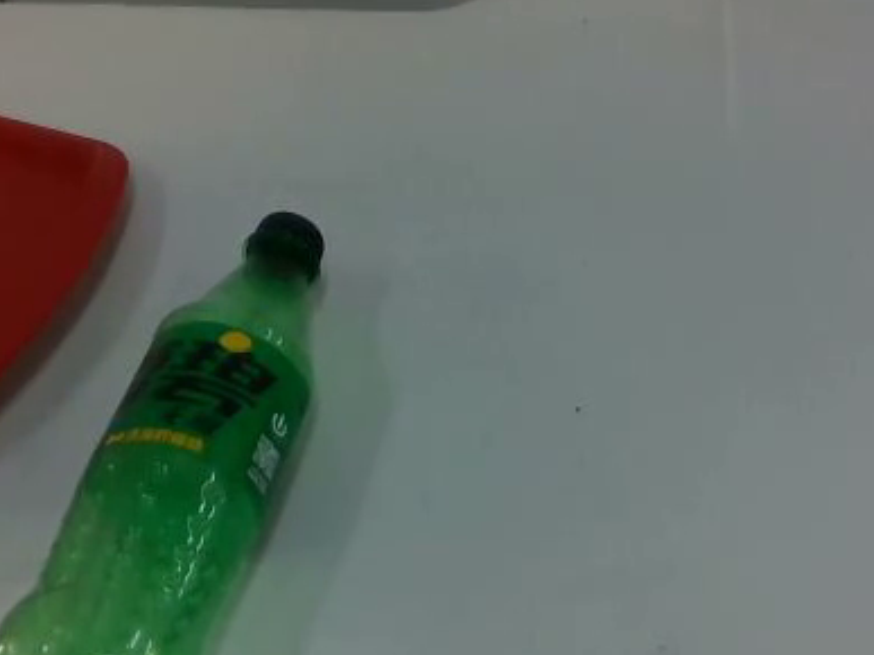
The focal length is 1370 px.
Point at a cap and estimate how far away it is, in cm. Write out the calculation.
Pixel: (285, 236)
Edge pixels: (256, 228), (321, 254)
Apparent span = sqrt((321 - 256)^2 + (254 - 228)^2) = 70 px
Actual span: about 2.8 cm
Distance from the camera = focal length * actual span / apparent span = 1370 * 2.8 / 70 = 54.8 cm
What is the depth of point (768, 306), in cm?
56.3
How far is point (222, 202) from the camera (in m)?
0.624
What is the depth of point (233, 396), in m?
0.462
